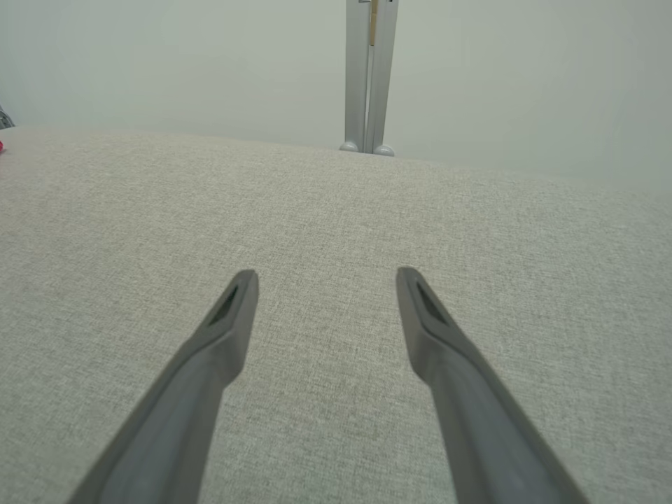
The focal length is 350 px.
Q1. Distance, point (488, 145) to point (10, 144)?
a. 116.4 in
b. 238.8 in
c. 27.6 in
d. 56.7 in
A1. c.

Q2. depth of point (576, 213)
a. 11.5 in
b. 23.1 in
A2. a.

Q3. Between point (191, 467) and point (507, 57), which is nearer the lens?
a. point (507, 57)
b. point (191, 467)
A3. b.

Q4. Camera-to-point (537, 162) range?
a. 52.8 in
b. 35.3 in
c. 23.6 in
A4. c.

